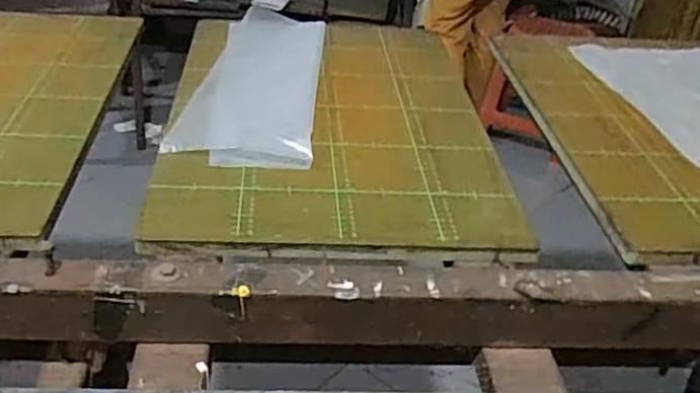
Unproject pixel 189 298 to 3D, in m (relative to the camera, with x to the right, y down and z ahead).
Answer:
(-0.127, 0.081, 0.535)

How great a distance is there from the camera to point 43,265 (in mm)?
534

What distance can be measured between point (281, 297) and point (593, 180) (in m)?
0.439

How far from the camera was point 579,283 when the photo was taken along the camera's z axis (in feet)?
1.885

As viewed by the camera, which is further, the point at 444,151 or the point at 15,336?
the point at 444,151

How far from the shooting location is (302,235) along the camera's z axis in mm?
668

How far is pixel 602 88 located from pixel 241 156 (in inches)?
21.39

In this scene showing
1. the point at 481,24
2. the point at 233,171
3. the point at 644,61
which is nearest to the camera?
the point at 233,171

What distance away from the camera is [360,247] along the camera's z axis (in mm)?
663

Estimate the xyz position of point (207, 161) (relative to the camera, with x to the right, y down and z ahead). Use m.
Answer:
(-0.159, -0.039, 0.759)

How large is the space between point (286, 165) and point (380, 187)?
0.360ft

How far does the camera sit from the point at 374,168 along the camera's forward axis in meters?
0.771

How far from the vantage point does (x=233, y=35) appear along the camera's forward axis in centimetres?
104.8

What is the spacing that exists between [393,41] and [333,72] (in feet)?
0.559

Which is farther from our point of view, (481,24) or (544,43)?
(481,24)

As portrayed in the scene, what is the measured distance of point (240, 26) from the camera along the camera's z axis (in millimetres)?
1069

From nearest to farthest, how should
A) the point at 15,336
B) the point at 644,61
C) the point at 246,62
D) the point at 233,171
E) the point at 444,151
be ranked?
the point at 15,336 → the point at 233,171 → the point at 444,151 → the point at 246,62 → the point at 644,61

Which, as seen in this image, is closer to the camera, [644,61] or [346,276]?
[346,276]

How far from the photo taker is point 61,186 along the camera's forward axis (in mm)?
696

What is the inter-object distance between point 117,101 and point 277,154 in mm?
2175

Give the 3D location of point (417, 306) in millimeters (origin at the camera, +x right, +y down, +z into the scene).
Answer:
(55, 89, 555)

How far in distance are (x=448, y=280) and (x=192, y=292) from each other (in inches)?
8.17

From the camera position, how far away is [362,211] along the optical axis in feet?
2.309
